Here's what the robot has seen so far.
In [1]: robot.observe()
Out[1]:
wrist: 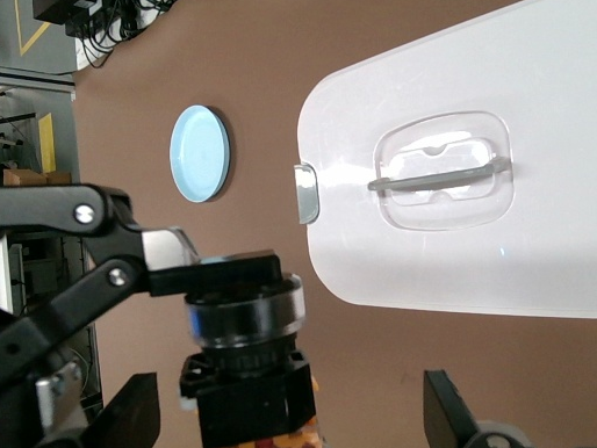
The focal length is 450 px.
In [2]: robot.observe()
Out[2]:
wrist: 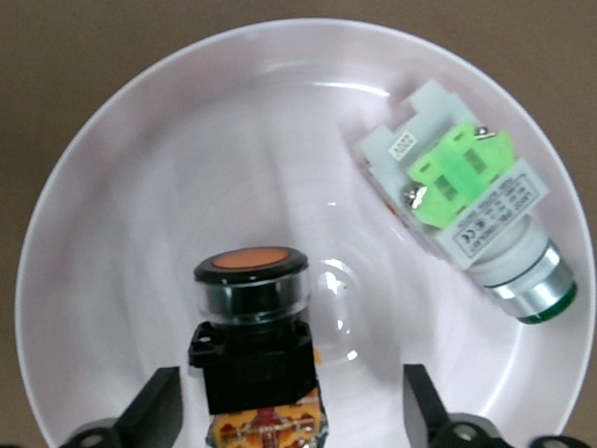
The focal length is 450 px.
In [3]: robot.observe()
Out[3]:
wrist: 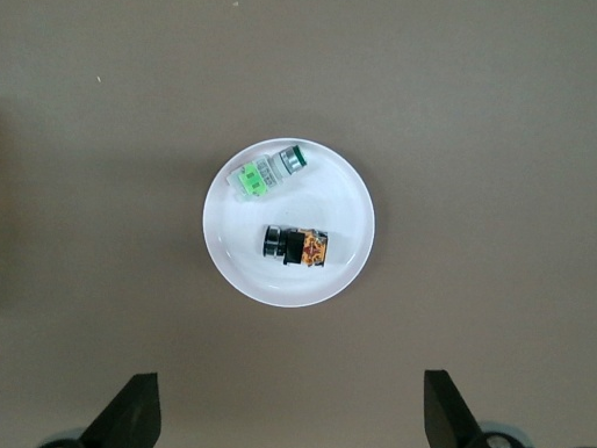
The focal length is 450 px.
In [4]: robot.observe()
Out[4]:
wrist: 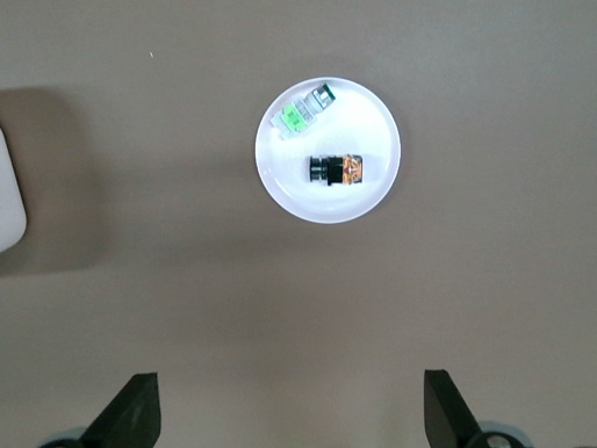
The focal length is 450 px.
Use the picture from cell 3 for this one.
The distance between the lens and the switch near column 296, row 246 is 48 centimeters.
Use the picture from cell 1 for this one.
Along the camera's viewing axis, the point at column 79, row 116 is 127 centimeters out.
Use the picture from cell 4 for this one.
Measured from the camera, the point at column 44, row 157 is 63 centimeters away.
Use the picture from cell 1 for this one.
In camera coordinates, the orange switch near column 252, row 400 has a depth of 11 centimeters.
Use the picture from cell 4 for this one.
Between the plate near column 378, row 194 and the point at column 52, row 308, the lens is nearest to the plate near column 378, row 194.
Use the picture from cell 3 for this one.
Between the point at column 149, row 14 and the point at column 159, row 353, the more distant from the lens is the point at column 159, row 353.
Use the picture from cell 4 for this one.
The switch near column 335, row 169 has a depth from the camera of 57 centimeters.
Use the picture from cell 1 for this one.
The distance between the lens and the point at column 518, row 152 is 33 centimeters.
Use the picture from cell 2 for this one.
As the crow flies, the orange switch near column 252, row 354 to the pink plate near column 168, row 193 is 6 centimeters.
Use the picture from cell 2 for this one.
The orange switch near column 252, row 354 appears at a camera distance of 13 centimeters.
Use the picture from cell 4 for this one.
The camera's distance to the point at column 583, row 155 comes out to 55 centimeters.
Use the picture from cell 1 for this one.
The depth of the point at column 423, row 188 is 39 centimeters.
